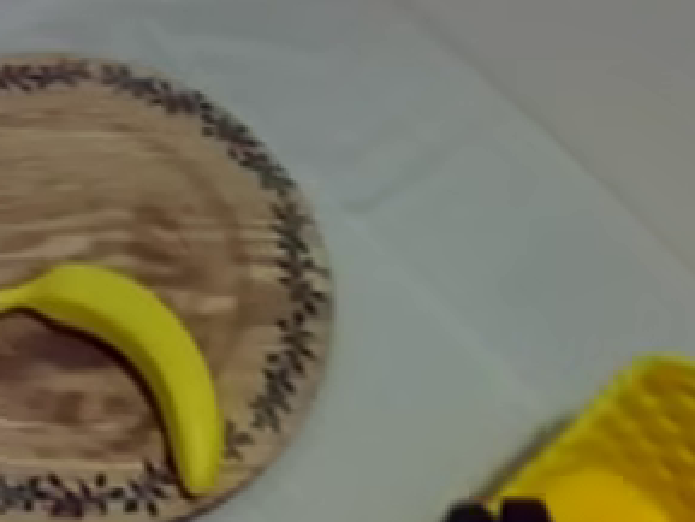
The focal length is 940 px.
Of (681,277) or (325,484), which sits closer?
(325,484)

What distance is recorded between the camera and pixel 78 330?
46.6 cm

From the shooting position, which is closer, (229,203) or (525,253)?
(229,203)

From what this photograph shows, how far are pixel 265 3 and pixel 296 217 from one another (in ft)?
0.643

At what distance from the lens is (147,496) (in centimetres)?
42.2

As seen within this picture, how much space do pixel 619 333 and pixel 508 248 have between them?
0.091 m

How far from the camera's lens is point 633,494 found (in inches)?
20.37

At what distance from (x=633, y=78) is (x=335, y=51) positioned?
21.0 cm

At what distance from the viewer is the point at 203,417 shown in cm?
42.4

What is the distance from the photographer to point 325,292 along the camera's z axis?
520 mm

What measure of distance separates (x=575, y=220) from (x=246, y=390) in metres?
0.284

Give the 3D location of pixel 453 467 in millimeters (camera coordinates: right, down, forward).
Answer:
(56, 112, 496)

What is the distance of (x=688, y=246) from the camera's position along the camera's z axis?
0.647 meters

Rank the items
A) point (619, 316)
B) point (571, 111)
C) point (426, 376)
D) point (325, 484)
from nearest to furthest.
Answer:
point (325, 484) → point (426, 376) → point (619, 316) → point (571, 111)

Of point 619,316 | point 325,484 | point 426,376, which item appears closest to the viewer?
point 325,484

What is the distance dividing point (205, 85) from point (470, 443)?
0.278m

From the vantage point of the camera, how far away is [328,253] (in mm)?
549

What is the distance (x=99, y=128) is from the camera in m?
0.540

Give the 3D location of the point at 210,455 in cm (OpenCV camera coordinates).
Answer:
(-6.4, 8.8, 42.0)

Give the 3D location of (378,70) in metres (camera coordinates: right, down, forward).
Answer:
(0.020, -0.134, 0.652)

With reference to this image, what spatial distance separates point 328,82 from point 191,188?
0.142 metres

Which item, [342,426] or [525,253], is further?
[525,253]

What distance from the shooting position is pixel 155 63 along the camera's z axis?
58.8 cm
